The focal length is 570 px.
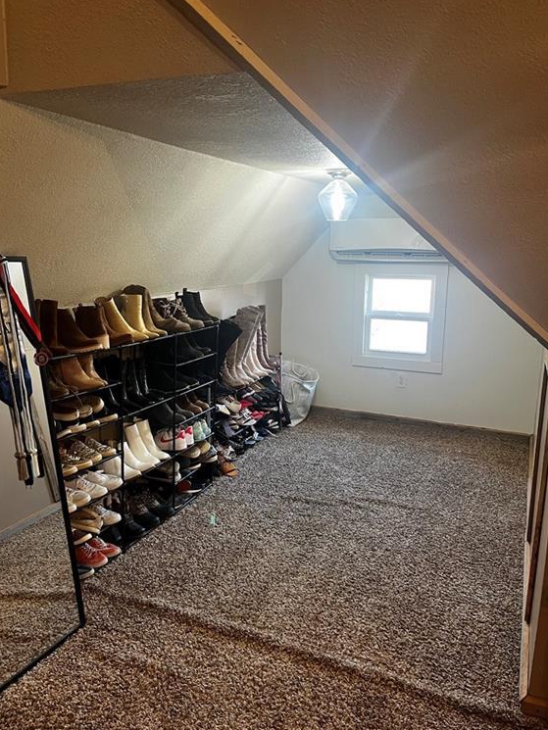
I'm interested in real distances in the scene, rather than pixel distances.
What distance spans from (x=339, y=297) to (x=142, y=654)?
3364mm

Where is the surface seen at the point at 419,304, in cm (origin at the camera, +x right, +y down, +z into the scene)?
(119, -50, 465)

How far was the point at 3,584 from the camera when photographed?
2180mm

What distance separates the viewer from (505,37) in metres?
0.84

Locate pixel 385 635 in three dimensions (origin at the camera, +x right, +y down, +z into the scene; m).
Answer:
(0.43, 1.03, 2.18)

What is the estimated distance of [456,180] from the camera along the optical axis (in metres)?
1.10

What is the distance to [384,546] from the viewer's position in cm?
282

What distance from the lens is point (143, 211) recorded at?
2550mm

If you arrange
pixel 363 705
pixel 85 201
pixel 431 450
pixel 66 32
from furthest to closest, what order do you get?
pixel 431 450 → pixel 85 201 → pixel 363 705 → pixel 66 32

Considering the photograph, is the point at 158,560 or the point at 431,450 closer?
the point at 158,560

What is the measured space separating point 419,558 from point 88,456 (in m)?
1.63

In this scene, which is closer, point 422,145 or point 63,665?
point 422,145

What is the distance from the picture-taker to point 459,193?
1.14 metres

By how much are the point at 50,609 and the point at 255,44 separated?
2.10m

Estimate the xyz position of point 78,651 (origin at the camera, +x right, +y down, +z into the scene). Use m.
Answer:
(-0.71, 1.05, 2.09)

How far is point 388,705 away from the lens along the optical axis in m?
1.86

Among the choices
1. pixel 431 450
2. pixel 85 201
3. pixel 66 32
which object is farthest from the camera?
pixel 431 450

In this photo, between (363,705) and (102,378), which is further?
(102,378)

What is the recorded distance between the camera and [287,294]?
16.4 ft

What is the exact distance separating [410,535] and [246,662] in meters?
1.22

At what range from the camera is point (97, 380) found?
8.65 ft

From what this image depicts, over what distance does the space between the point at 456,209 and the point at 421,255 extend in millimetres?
3363

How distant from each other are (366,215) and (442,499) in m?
2.34
